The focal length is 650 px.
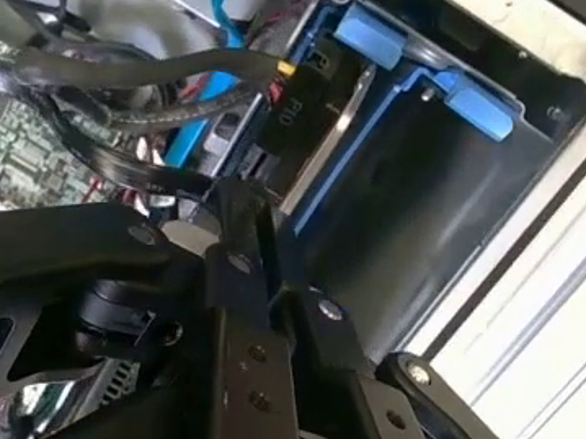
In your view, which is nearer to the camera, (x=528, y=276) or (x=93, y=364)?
(x=93, y=364)

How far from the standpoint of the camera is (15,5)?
0.29 metres

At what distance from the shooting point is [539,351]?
1.163 ft

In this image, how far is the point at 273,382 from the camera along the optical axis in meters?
0.09

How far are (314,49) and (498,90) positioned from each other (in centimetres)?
4.6

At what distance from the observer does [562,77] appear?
6.17 inches

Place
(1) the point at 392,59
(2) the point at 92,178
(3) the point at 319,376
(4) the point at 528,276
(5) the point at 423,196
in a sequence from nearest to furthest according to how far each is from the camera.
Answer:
1. (3) the point at 319,376
2. (1) the point at 392,59
3. (5) the point at 423,196
4. (2) the point at 92,178
5. (4) the point at 528,276

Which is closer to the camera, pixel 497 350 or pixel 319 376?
pixel 319 376

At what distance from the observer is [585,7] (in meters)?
0.15

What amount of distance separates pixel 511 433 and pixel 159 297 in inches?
12.53

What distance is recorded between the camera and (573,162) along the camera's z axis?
15.9cm

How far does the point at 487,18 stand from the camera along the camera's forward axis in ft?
0.48

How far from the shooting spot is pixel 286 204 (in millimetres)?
180

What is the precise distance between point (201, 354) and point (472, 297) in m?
0.10

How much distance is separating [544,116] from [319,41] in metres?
0.06

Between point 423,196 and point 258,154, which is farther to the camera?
point 423,196

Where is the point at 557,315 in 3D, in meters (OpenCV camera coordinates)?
(0.136, 0.050, 0.348)

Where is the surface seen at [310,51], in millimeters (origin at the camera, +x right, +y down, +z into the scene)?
(4, -42, 166)

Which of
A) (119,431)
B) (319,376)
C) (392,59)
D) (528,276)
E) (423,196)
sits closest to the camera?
(119,431)

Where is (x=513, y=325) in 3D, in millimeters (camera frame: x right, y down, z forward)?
(115, 56, 351)

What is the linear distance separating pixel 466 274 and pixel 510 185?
0.03 metres

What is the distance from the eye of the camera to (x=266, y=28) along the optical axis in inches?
7.67

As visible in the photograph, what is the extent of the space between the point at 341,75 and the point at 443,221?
0.211 feet
